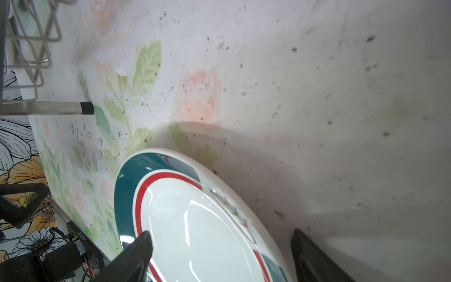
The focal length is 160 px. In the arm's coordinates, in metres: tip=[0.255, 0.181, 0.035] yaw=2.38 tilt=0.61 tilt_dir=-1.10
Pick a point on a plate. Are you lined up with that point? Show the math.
Plate: at (213, 243)
Where the gripper would land if lowered straight down: (240, 214)
Gap right in the picture ≈ -0.021 m
Gap up in the picture ≈ -0.033 m
Picture right, in the arm's axes = (cos(yaw), sin(yaw)) = (cos(2.38), sin(2.38)) = (-0.724, 0.690)
Picture up, in the arm's axes = (-sin(yaw), cos(yaw)) = (-0.690, -0.724)
Move = gap right · picture right + gap up · picture up = -0.021 · (-0.724, 0.690) + (-0.033) · (-0.690, -0.724) = (0.038, 0.009) m
Target = tip + move = (0.255, 0.181) + (0.038, 0.009) = (0.293, 0.190) m
Length of the move = √(0.038² + 0.009²) = 0.039 m
Lined up (within 0.02 m)? 0.039 ≥ 0.02, so no
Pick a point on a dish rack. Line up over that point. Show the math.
Dish rack: at (33, 33)
Where the gripper would land if lowered straight down: (240, 214)
Gap right in the picture ≈ -0.410 m
Gap up in the picture ≈ 0.178 m
Picture right, in the arm's axes = (cos(yaw), sin(yaw)) = (cos(2.38), sin(2.38)) = (-0.724, 0.690)
Picture up, in the arm's axes = (-sin(yaw), cos(yaw)) = (-0.690, -0.724)
Move = gap right · picture right + gap up · picture up = -0.410 · (-0.724, 0.690) + 0.178 · (-0.690, -0.724) = (0.174, -0.412) m
Target = tip + move = (0.255, 0.181) + (0.174, -0.412) = (0.429, -0.231) m
Length of the move = √(0.174² + (-0.412)²) = 0.447 m
Lined up to begin with (within 0.02 m)? 0.447 ≥ 0.02, so no
